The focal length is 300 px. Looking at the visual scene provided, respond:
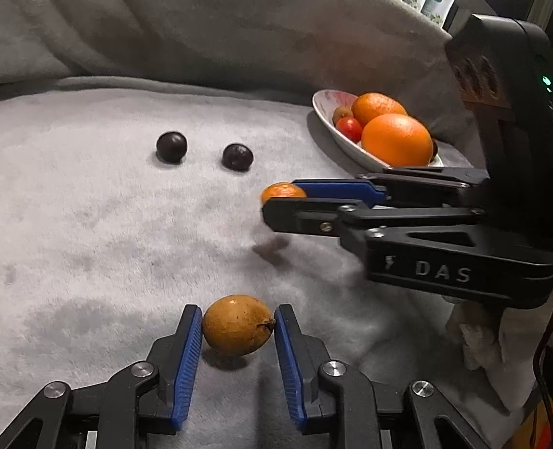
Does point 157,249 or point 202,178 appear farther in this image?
point 202,178

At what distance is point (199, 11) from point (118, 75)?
0.114 m

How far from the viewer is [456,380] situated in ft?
0.504

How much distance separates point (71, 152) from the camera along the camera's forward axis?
181 mm

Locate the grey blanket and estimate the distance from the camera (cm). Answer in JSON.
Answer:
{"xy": [28, 230], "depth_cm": 12.9}

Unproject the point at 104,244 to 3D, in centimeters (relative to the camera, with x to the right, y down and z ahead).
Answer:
(-9.5, 1.0, 14.5)

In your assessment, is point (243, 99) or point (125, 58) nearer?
point (125, 58)

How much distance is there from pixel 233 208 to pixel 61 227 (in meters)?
0.112

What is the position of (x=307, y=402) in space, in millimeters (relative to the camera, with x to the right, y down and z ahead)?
(9, 45, 66)

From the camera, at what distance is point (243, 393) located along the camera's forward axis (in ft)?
0.384

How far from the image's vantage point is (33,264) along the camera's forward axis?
0.118m

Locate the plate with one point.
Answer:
(324, 108)

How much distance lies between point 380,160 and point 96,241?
0.234m

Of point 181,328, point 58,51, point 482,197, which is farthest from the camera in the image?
point 58,51

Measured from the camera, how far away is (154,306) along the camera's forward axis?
13.2 centimetres

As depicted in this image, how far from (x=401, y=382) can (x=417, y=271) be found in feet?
0.311

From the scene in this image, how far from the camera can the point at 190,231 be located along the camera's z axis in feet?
0.564

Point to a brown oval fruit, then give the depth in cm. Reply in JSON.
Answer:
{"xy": [237, 324], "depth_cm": 10.6}

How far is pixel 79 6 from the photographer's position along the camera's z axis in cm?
18.1

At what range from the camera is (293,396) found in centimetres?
7.1
